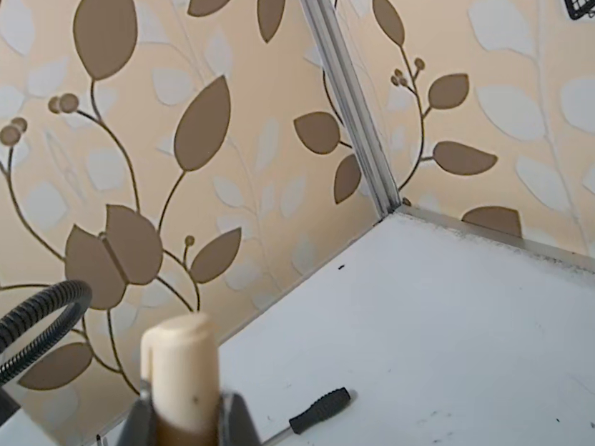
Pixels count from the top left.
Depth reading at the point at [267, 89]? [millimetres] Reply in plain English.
Estimated at 791mm.

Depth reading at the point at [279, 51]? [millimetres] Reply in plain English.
Estimated at 788mm.

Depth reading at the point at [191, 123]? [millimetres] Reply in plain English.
Estimated at 730mm.

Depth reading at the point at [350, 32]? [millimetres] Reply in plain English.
Estimated at 787mm.

